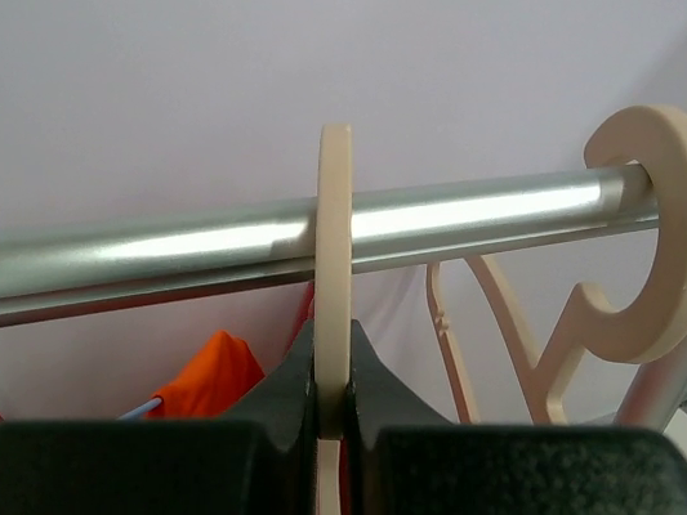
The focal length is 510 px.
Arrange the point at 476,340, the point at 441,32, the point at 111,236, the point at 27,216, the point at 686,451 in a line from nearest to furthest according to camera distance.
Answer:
1. the point at 111,236
2. the point at 27,216
3. the point at 441,32
4. the point at 476,340
5. the point at 686,451

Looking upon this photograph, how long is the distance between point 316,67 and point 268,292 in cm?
17.0

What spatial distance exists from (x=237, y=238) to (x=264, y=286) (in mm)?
14

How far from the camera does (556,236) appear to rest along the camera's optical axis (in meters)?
0.137

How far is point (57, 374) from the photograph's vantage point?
35.9cm

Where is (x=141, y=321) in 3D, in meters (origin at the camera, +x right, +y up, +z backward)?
(-0.148, -0.047, -0.364)

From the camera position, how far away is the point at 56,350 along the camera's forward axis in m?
0.350

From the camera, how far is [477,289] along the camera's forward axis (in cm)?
48.8

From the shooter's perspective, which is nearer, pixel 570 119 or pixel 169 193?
pixel 169 193

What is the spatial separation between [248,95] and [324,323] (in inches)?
9.75

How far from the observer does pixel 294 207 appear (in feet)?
0.372

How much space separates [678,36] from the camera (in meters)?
0.426

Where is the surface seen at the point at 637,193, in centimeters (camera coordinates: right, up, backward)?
(8.2, 1.8, -14.1)

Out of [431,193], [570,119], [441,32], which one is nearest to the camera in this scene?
[431,193]

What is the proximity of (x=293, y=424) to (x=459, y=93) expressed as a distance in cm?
34.2

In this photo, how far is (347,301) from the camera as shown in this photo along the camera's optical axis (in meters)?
0.102

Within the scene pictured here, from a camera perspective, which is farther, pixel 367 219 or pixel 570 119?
pixel 570 119

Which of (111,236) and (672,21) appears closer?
(111,236)

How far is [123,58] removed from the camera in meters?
0.277

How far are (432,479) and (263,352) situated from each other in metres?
0.404

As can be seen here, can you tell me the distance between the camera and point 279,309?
0.406m

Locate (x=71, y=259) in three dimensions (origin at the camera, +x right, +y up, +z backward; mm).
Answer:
(-53, 0, -98)

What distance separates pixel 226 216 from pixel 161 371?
1.063 ft
